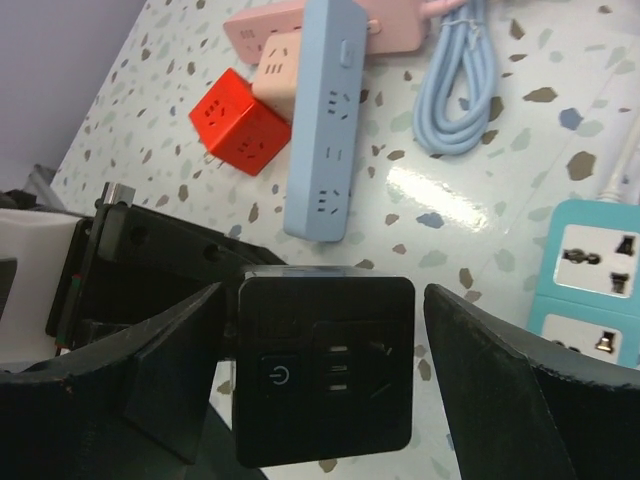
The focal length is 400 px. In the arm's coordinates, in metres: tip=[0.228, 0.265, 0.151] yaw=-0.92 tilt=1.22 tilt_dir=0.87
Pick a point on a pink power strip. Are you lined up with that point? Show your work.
Pink power strip: at (398, 22)
Going straight down, the gripper lands at: (432, 323)
Error right in the image ~ 0.005 m (measured in the arm's xy plane; from this camera angle, the point appears left of the landing spot)
Error up in the image ~ 0.209 m
Image right, in the arm's axes = (cos(yaw), sin(yaw)) = (cos(-0.92), sin(-0.92)) = (0.606, -0.796)
Image up, in the arm's axes = (-sin(yaw), cos(yaw)) = (0.796, 0.606)
Move = error right * image right + error up * image up = 0.005 * (0.606, -0.796) + 0.209 * (0.796, 0.606) = (0.169, 0.123) m
Target = tip + move = (0.228, 0.265) + (0.169, 0.123) = (0.397, 0.388) m
Distance to move = sqrt(0.169**2 + 0.123**2) = 0.209 m
Lined up (within 0.02 m)? 0.209 >= 0.02, so no
